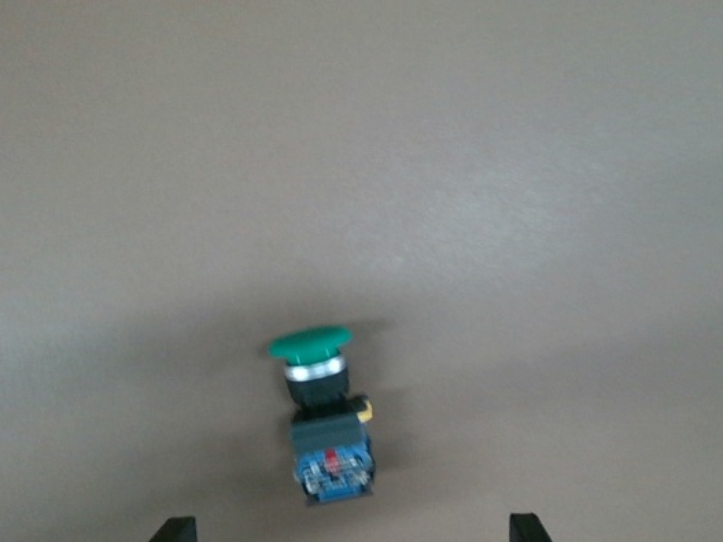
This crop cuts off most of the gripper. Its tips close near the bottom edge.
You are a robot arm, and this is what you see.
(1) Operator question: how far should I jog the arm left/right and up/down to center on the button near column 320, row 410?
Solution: 2.0 cm left, then 1.3 cm up
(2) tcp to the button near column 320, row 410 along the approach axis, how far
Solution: about 8.7 cm
